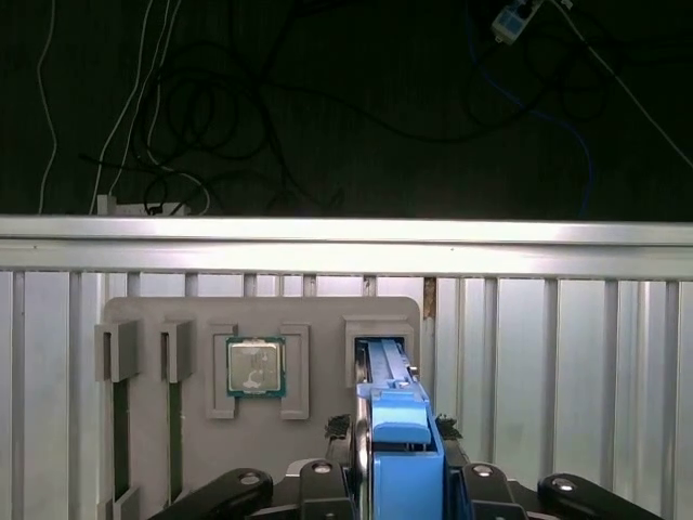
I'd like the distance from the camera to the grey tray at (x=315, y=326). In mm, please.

277 mm

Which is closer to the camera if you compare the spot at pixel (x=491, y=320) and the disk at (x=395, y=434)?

the disk at (x=395, y=434)

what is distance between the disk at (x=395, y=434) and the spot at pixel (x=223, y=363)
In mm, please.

167 mm

